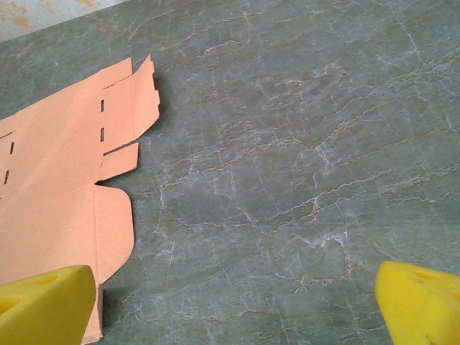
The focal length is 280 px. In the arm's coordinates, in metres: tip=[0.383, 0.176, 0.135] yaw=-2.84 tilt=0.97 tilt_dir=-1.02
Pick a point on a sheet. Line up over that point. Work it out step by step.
Sheet: at (65, 187)
Spot straight below the gripper: (292, 294)
Error right in the image ≈ -0.237 m
Error up in the image ≈ 0.113 m
Image right, in the arm's axes = (cos(yaw), sin(yaw)) = (cos(-2.84), sin(-2.84)) = (-0.955, -0.297)
Image up, in the arm's axes = (-sin(yaw), cos(yaw)) = (0.297, -0.955)
Move = error right * image right + error up * image up = -0.237 * (-0.955, -0.297) + 0.113 * (0.297, -0.955) = (0.260, -0.038) m
New position = tip + move = (0.383, 0.176) + (0.260, -0.038) = (0.643, 0.138) m
Distance to move = sqrt(0.260^2 + (-0.038)^2) = 0.263 m
Lined up already (within 0.02 m)? 0.263 >= 0.02, so no
